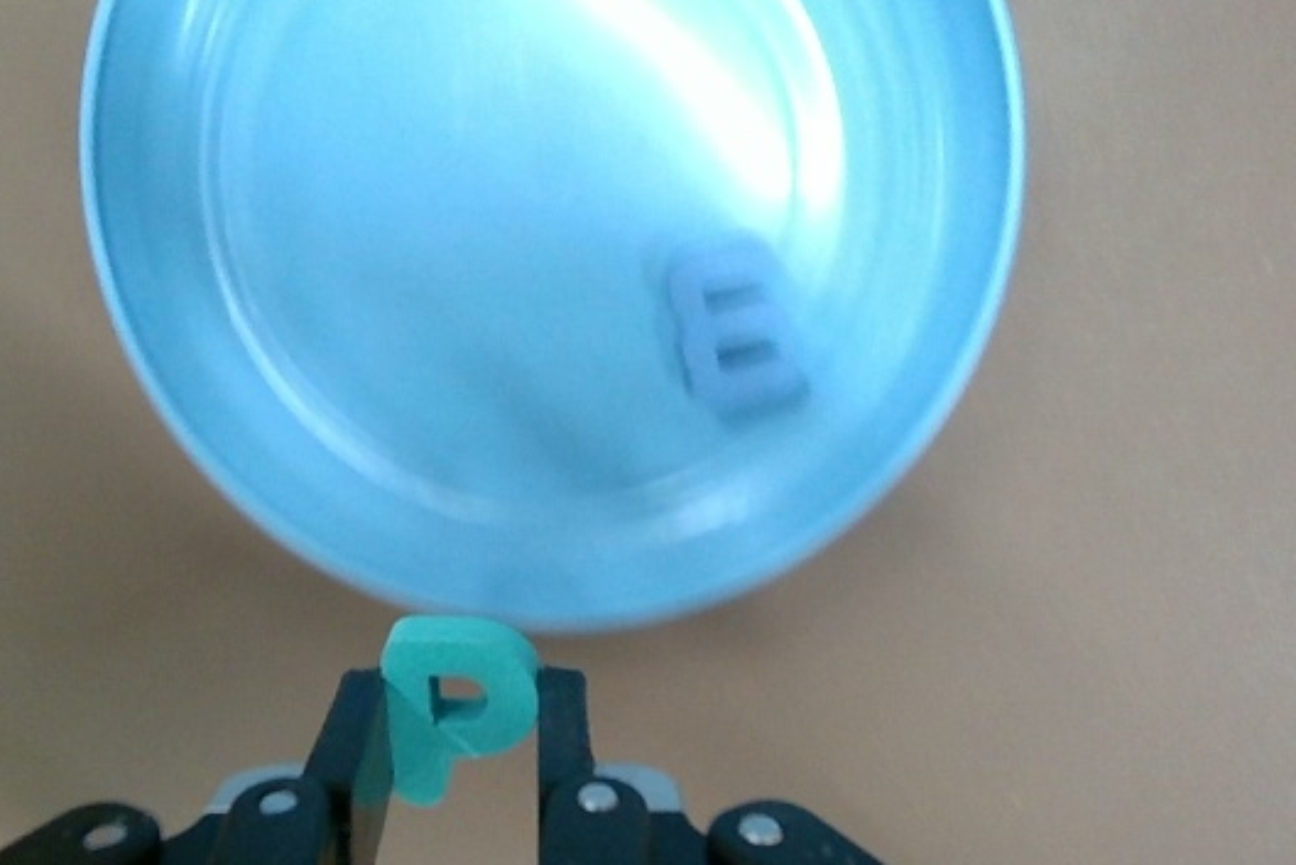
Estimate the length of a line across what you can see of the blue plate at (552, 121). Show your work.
Physical size ≈ 19.3 cm
Edges: (86, 198), (1020, 198)
Size in the image = 1020 - 86 = 934 px
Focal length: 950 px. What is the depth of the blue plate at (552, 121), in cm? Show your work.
Distance = focal length * physical size / size in the image = 950 * 19.3 / 934 = 19.6 cm
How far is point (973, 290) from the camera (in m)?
0.193
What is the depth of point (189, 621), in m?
0.261
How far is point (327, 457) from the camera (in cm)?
23.0
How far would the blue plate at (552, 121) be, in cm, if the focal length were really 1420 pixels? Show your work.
Distance = focal length * physical size / size in the image = 1420 * 19.3 / 934 = 29.3 cm
